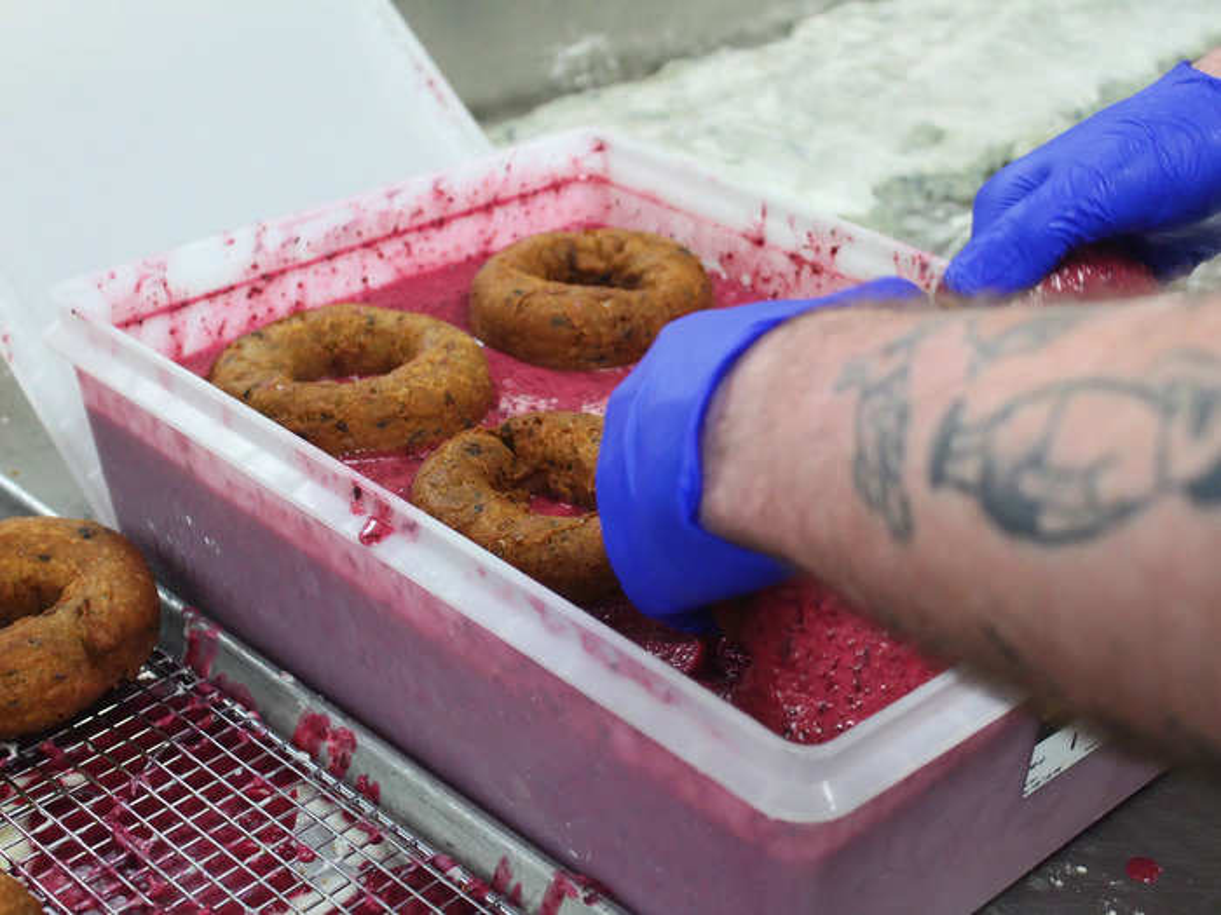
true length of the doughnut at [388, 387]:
0.093 meters
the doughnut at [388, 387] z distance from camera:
0.702 meters
